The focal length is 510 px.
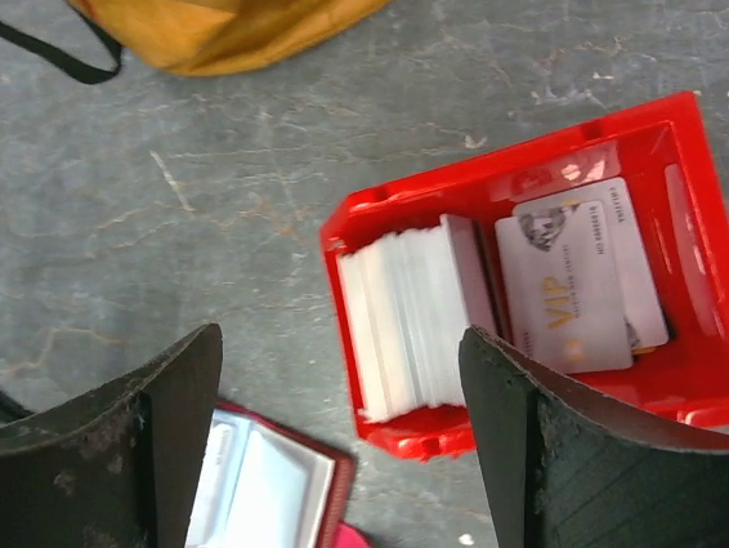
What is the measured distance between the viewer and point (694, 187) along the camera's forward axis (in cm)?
18.3

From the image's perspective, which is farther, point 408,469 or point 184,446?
point 408,469

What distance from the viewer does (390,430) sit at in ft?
0.788

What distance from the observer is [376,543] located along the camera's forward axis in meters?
0.304

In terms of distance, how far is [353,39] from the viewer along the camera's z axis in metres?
0.323

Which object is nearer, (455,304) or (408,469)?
(455,304)

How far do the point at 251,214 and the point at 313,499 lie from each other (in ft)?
0.621

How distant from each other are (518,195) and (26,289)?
41.5 centimetres

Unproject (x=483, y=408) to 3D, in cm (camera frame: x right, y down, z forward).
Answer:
(3.0, 3.3, 12.6)

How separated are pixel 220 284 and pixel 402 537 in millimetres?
201

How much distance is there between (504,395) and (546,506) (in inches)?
1.02

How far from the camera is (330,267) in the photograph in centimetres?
27.3

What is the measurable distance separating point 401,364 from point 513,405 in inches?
5.54

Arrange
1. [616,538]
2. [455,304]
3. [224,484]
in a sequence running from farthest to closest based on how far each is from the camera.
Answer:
[224,484] → [455,304] → [616,538]

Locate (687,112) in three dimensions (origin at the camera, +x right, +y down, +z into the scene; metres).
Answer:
(0.117, -0.058, 0.186)

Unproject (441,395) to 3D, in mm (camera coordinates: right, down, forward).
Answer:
(36, 57, 238)

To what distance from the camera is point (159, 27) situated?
0.265 m

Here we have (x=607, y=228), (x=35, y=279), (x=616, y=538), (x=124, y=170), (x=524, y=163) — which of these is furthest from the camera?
(x=35, y=279)

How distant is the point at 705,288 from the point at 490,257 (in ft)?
0.350

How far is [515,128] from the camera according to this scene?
284 mm

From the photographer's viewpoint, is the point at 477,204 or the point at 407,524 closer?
the point at 477,204

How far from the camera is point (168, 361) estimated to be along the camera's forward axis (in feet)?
0.363

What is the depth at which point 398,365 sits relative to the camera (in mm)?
244
